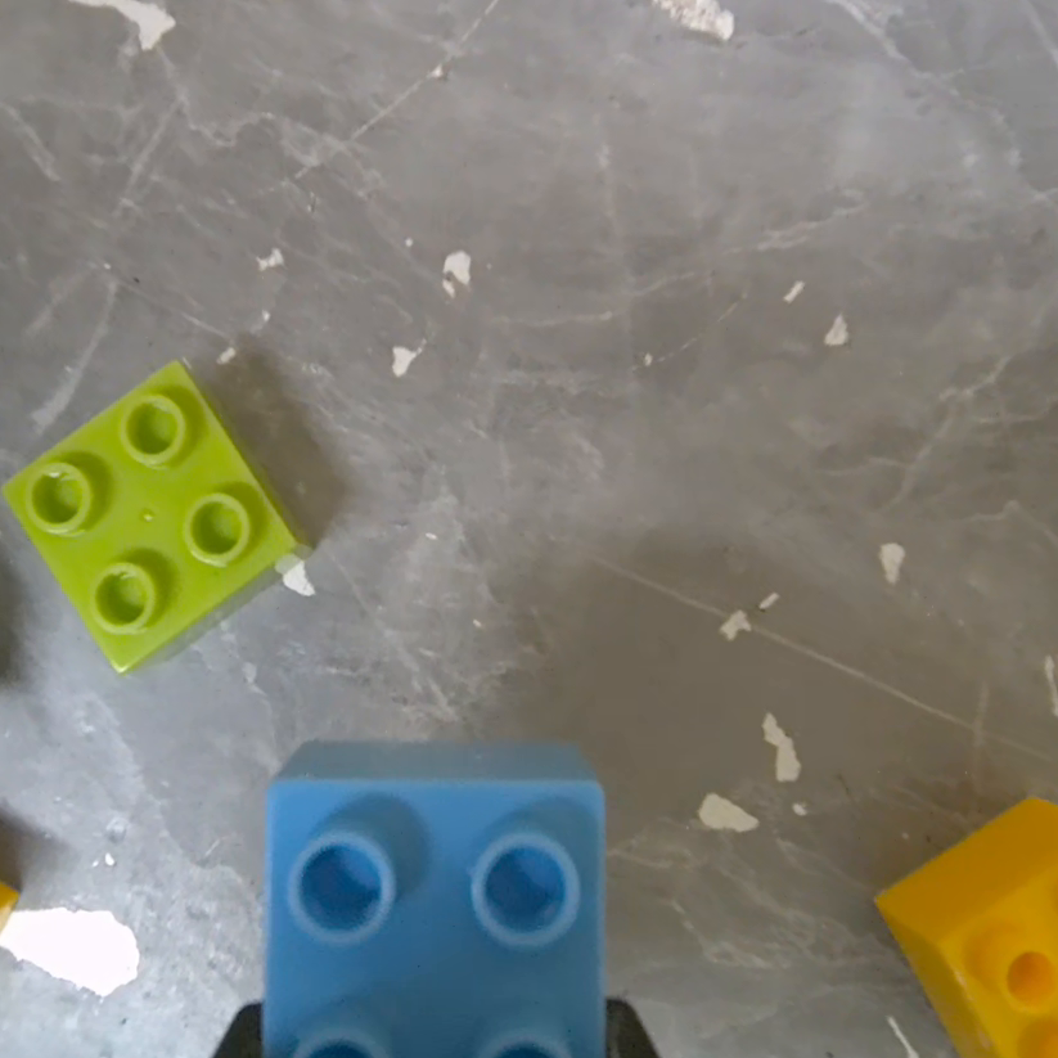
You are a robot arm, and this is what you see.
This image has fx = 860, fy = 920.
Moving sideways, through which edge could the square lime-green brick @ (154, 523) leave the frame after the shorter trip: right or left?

Left.

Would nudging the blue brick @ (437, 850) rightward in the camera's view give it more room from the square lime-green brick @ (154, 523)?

Yes.

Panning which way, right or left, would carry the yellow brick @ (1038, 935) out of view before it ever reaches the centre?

Left.

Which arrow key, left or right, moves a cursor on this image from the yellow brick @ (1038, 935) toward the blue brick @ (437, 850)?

Left.

